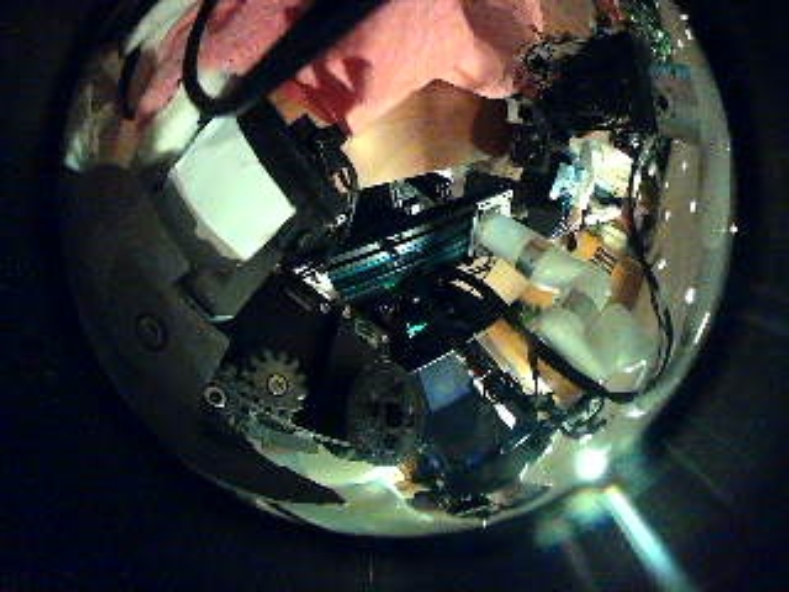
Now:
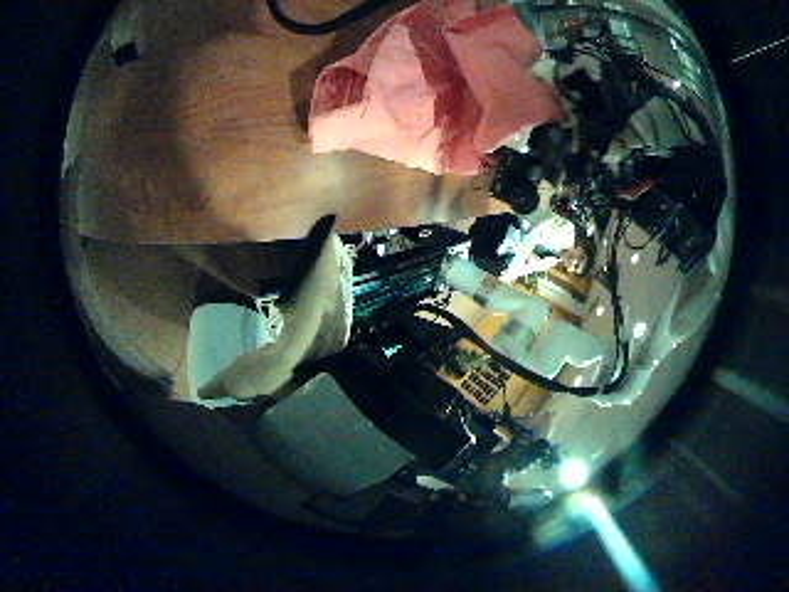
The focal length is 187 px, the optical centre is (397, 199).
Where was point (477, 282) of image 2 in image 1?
[520, 244]
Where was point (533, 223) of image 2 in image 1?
[593, 161]
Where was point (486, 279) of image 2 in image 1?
[532, 241]
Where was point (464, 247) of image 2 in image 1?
[503, 199]
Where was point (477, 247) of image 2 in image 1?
[528, 197]
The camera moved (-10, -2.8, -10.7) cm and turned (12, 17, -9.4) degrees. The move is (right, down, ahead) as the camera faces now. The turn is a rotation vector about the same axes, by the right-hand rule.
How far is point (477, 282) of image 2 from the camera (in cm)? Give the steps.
In image 1: (520, 244)
Lens distortion: too large to triangulate
Depth by eye ≈ 47.0 cm
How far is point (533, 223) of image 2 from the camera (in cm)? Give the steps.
In image 1: (593, 161)
Lens distortion: too large to triangulate
Depth by eye ≈ 89.7 cm
